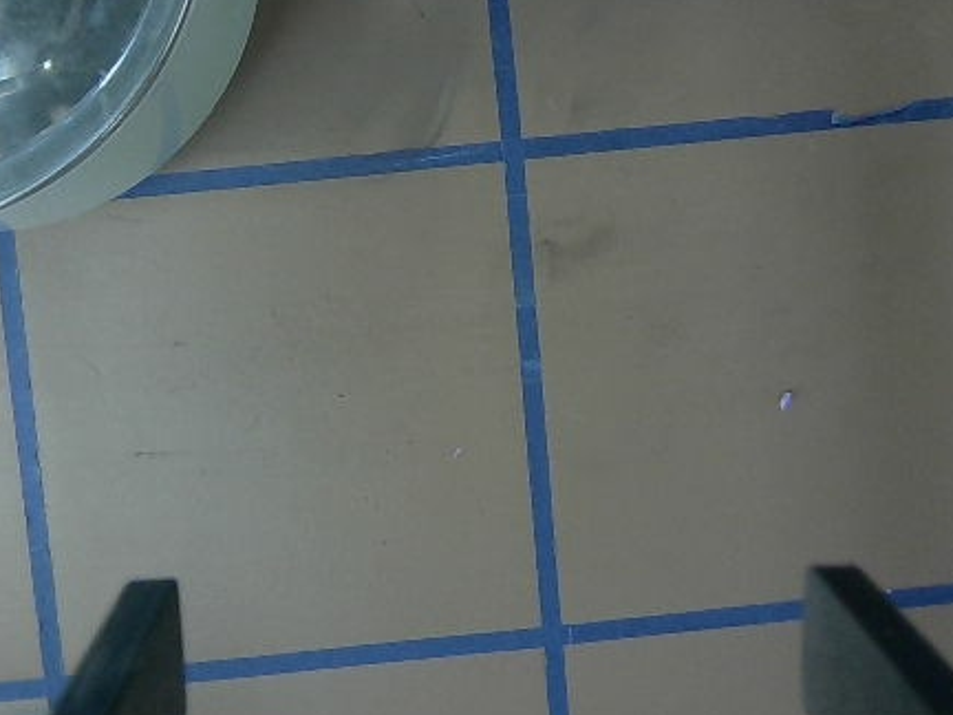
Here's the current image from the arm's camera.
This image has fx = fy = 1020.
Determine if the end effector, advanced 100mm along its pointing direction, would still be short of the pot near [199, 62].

yep

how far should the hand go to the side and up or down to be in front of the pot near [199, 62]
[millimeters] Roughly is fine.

left 92mm / up 95mm

